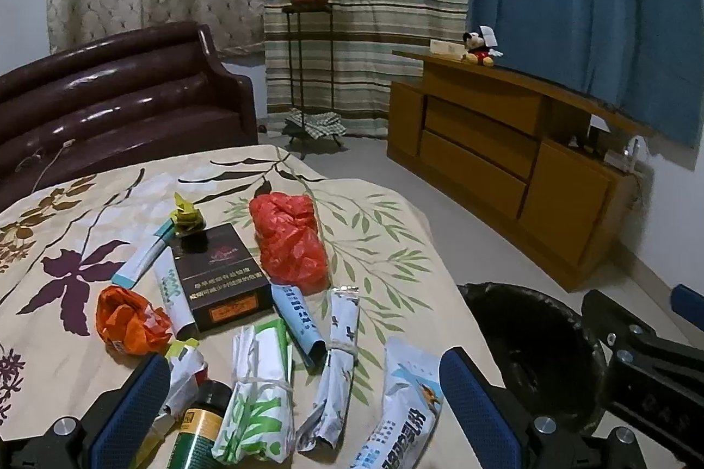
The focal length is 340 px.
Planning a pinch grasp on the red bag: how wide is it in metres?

I'd estimate 0.048 m.

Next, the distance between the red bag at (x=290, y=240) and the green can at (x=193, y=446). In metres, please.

0.153 m

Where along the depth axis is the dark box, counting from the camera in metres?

It's about 0.219 m away.

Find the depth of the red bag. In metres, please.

0.239 m.

